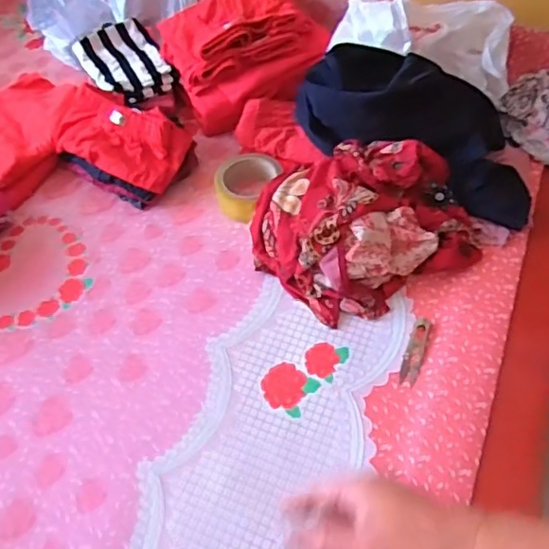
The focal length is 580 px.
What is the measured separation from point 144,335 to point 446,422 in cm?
38.0

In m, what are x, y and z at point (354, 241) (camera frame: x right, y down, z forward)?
(0.100, -0.041, 0.728)

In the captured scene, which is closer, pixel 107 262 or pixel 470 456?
pixel 470 456

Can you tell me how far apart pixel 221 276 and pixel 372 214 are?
0.717 ft

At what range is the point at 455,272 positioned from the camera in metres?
0.767

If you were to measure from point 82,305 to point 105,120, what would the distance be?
0.283 metres

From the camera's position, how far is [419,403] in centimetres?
66.7

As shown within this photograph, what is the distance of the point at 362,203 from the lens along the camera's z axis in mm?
726

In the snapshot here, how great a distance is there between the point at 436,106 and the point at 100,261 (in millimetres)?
502

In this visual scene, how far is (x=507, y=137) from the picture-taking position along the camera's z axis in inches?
34.14

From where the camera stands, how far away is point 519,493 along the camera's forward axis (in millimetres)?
615

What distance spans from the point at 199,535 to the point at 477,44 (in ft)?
2.448

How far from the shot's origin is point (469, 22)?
832mm

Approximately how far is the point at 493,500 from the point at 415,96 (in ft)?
1.614

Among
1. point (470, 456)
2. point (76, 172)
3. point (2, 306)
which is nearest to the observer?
point (470, 456)

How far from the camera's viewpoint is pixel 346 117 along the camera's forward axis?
31.05 inches

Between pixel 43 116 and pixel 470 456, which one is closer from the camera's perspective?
pixel 470 456

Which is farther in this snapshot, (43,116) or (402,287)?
(43,116)

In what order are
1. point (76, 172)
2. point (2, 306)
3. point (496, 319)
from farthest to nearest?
point (76, 172) > point (2, 306) > point (496, 319)

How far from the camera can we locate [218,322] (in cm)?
75.2

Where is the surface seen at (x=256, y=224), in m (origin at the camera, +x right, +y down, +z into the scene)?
(-0.025, -0.068, 0.802)

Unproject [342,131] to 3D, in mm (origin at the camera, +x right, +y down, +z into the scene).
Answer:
(94, -200, 812)

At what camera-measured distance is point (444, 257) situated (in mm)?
744
